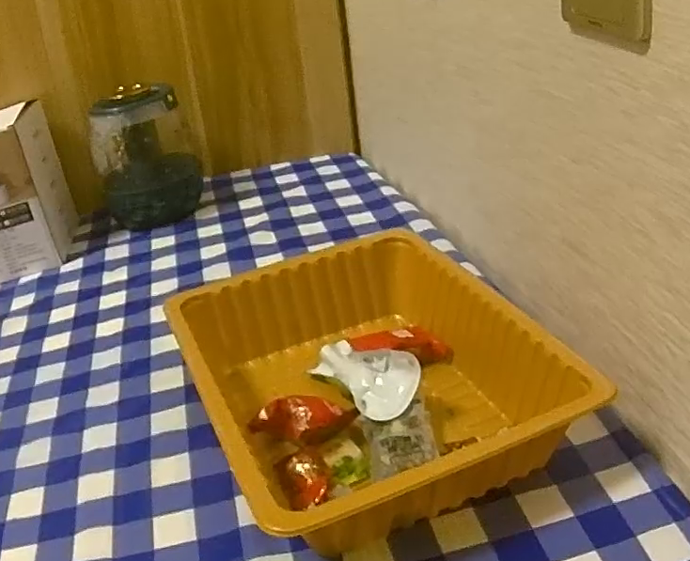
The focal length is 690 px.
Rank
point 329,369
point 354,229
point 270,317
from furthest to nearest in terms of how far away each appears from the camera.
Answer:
point 354,229, point 270,317, point 329,369

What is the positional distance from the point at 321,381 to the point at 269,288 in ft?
0.286

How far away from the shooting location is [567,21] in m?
0.422

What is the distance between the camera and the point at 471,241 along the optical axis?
2.201 ft

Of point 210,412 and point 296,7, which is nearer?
point 210,412

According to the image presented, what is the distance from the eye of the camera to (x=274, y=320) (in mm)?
557

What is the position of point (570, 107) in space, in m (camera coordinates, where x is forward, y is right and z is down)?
(0.447, 0.149, -0.120)

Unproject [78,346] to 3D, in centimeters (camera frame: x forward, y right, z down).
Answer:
(61.7, -24.5, 5.4)

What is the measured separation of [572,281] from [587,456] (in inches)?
5.26

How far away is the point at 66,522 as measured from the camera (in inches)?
16.41

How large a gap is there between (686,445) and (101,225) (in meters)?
0.731

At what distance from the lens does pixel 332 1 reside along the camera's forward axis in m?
0.879

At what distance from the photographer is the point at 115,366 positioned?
0.579 meters

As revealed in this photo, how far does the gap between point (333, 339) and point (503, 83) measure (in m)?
0.249

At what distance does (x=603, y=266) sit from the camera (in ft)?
1.477

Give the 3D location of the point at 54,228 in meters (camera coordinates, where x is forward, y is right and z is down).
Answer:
(0.774, -0.334, -0.071)

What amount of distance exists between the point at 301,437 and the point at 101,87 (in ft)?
1.998

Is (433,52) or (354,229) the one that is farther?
(354,229)

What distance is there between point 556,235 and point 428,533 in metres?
0.244

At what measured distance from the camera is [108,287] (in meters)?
0.714

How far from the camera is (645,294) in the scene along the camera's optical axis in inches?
16.04

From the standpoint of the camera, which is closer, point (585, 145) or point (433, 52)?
point (585, 145)

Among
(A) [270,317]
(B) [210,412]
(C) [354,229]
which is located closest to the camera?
(B) [210,412]
